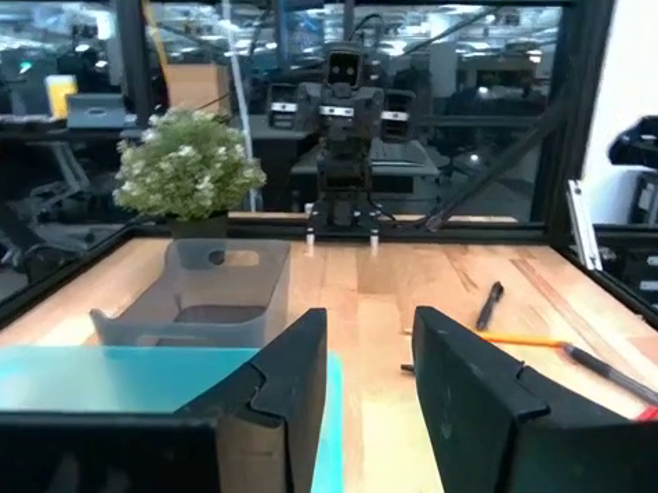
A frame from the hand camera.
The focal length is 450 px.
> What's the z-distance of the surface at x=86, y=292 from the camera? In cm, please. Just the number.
56.5
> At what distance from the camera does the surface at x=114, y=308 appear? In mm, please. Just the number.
525
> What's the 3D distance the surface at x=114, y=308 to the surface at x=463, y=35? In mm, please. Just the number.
2107
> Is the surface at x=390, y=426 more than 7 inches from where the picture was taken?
yes
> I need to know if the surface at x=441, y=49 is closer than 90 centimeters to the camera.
no
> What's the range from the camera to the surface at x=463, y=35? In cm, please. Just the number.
210.5
